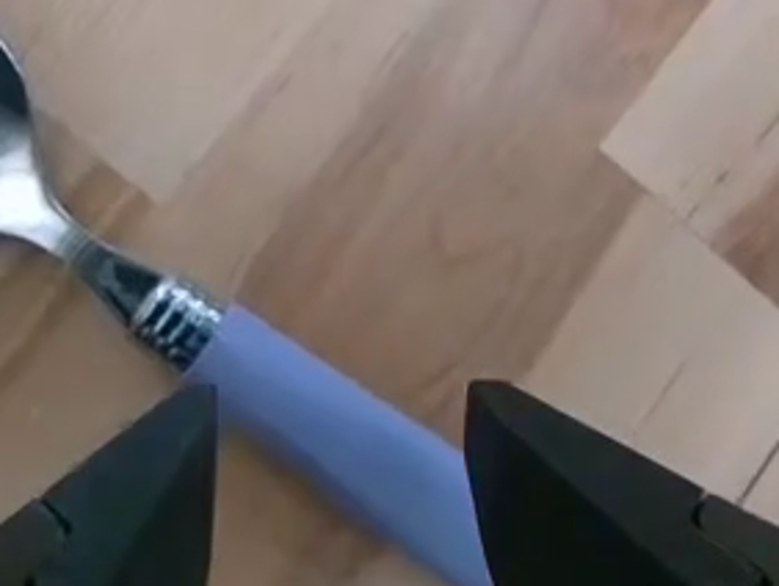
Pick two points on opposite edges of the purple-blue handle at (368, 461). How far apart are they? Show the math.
Real size: about 1.5 cm
Endpoints: (339, 501), (403, 414)
Size in the image = sqrt((403 - 339)^2 + (501 - 414)^2) = 108 px
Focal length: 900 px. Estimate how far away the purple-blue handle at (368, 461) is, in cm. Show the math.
Distance = focal length * real size / size in the image = 900 * 1.5 / 108 = 12.5 cm
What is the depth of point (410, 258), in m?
0.130
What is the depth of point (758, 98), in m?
0.136
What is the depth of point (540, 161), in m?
0.132
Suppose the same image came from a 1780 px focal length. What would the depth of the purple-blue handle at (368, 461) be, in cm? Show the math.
Distance = focal length * real size / size in the image = 1780 * 1.5 / 108 = 24.7 cm
